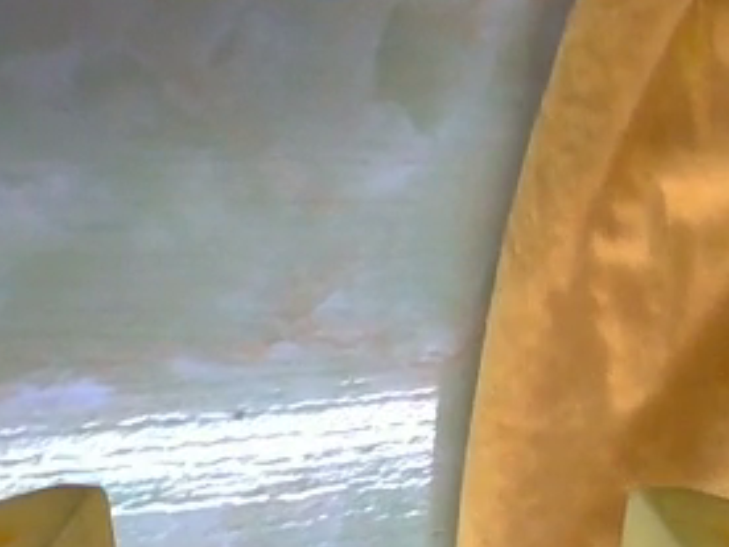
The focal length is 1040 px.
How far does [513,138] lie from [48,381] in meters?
0.082

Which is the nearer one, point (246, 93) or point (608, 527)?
point (246, 93)

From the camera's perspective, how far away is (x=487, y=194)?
17.1 centimetres

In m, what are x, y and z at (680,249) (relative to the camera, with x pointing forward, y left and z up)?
(0.178, -0.054, 0.004)

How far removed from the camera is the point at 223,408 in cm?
16.5

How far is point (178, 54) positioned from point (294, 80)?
0.059 ft

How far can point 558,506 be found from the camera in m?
0.185

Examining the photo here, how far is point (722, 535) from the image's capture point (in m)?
0.082

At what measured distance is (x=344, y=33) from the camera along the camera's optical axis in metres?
0.155

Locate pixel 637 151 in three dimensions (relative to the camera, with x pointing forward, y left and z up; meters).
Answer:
(0.171, -0.045, 0.020)

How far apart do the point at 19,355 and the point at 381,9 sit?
0.243 ft

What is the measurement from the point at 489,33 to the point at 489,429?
0.215 feet

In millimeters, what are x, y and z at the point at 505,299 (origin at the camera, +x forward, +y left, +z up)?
(172, -23, -4)

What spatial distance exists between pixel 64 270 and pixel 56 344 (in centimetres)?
1.1

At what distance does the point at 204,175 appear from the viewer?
15.4 cm

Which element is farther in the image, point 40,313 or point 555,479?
point 555,479

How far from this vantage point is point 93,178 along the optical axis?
14.8 cm

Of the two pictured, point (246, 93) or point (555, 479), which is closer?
point (246, 93)

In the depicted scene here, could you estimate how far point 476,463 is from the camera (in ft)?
0.588

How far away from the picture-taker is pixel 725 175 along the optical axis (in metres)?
0.175

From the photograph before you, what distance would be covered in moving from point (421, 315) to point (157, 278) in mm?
44
